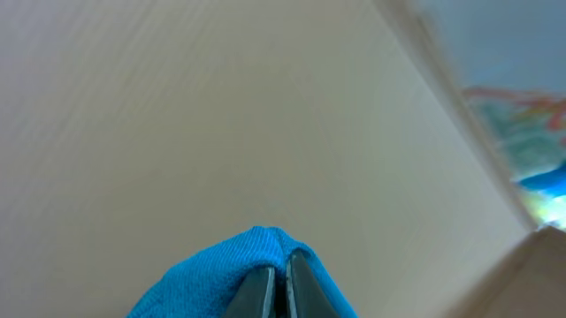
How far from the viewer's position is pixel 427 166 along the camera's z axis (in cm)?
46.1

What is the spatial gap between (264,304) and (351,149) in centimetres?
34.0

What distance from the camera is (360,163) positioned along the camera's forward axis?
39.6 centimetres

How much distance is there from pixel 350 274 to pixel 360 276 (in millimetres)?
23

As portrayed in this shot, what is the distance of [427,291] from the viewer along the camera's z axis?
542 mm

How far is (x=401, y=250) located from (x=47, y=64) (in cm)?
52.1

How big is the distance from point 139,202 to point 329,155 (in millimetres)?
224

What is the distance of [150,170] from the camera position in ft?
0.914

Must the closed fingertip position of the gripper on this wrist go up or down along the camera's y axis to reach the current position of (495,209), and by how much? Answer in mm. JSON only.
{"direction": "down", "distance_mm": 69}

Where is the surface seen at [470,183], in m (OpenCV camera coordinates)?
(0.345, 0.043, 0.524)

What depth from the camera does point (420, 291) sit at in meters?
0.532

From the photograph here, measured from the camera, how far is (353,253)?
432mm

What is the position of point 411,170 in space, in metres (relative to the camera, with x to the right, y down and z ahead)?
(0.200, 0.018, 0.446)

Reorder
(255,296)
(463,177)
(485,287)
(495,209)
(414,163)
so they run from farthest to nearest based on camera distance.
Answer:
1. (485,287)
2. (495,209)
3. (463,177)
4. (414,163)
5. (255,296)

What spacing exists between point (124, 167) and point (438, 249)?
1.743ft

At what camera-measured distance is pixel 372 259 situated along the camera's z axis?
456mm

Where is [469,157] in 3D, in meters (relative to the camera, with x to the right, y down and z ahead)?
(0.328, -0.004, 0.504)

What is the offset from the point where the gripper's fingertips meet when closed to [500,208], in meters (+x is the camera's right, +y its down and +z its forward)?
(0.452, 0.067, 0.494)

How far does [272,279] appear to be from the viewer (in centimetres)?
7.3

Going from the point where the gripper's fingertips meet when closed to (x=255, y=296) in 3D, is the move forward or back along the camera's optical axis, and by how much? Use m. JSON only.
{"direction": "back", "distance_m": 0.033}

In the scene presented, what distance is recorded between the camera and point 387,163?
419mm

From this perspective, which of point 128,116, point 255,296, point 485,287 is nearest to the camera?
point 255,296

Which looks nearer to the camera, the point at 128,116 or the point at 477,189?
the point at 128,116

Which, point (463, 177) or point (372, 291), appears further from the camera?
point (463, 177)

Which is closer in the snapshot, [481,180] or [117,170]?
[117,170]

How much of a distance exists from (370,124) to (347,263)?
0.210 m

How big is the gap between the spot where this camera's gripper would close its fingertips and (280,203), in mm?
256
